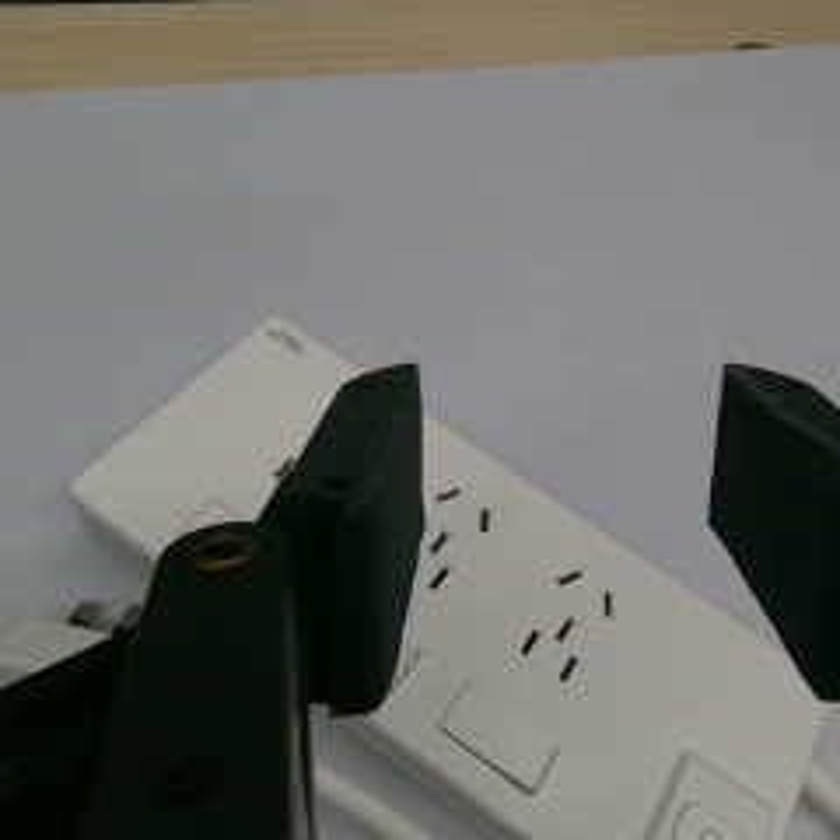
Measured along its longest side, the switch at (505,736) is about 2.9 centimeters.
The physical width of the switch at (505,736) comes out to 1.6 centimeters.
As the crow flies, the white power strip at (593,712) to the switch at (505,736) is 2.5 centimeters.
